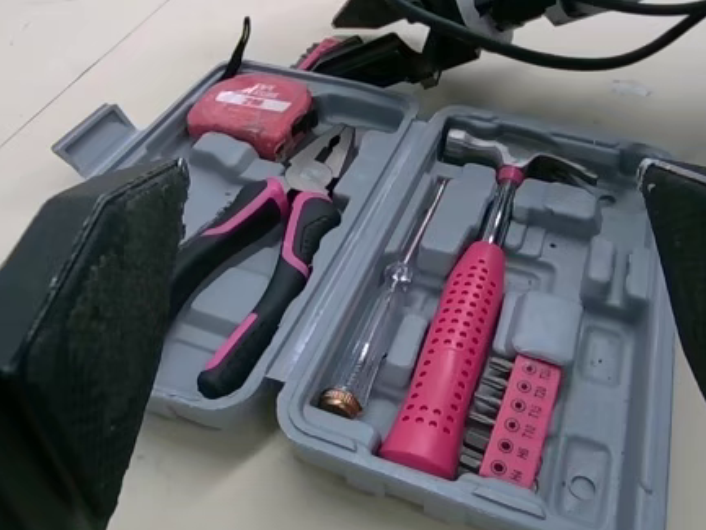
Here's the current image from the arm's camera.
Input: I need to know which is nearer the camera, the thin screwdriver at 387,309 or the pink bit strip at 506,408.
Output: pink bit strip
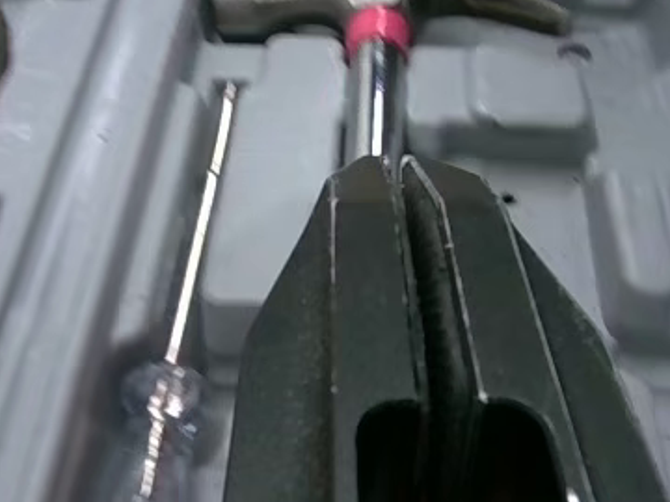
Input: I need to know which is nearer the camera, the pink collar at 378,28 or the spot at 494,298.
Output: spot at 494,298
